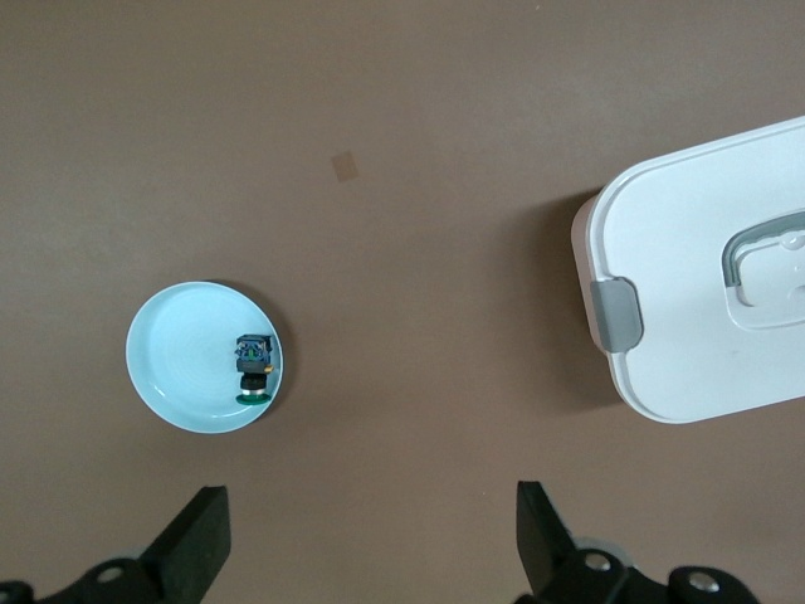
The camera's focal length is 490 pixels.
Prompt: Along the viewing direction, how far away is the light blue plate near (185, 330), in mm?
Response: 575 mm

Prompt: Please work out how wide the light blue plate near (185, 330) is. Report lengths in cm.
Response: 18.0 cm

